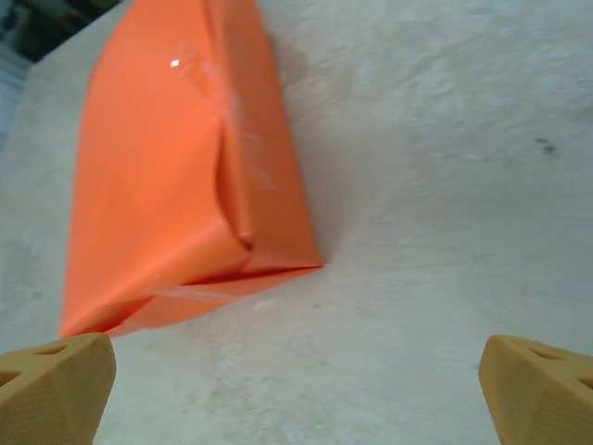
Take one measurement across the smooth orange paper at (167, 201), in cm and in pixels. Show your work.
Actual size ~ 22.5 cm
Opposite edges: (123, 18), (196, 316)
Size in pixels = sqrt((196 - 123)**2 + (316 - 18)**2) = 307 px
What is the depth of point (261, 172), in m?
0.193
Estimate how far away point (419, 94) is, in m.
0.214
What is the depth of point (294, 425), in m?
0.197
